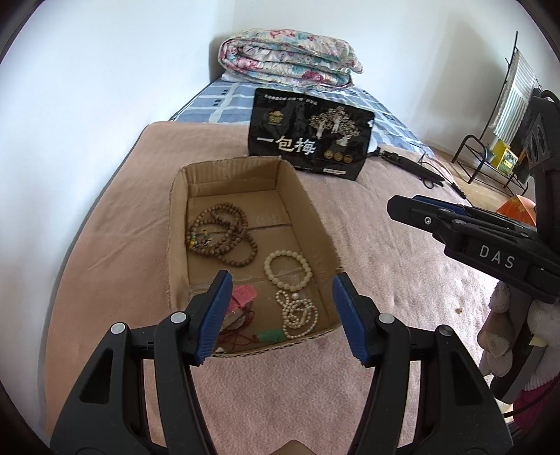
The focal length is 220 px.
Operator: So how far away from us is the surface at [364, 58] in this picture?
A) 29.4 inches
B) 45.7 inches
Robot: B
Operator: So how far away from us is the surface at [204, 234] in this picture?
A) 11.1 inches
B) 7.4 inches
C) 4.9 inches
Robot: A
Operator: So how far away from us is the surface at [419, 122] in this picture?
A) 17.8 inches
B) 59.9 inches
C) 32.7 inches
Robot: B
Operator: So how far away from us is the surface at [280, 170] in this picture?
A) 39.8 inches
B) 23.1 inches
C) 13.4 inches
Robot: C
